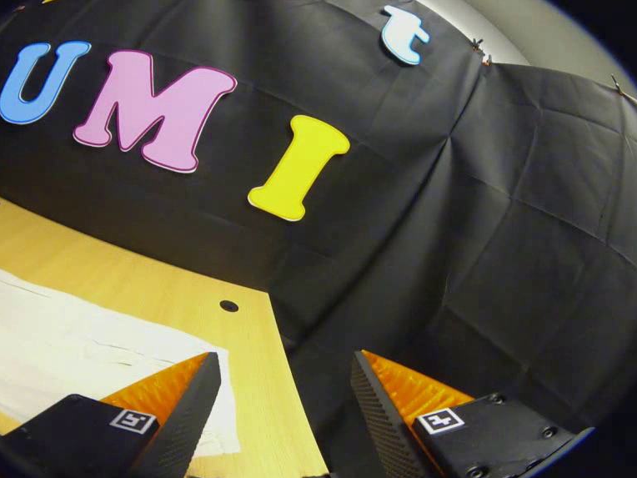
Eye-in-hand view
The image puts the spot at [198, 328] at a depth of 54 centimetres.
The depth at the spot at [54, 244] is 48 centimetres.
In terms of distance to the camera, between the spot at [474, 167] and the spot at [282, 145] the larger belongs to the spot at [474, 167].
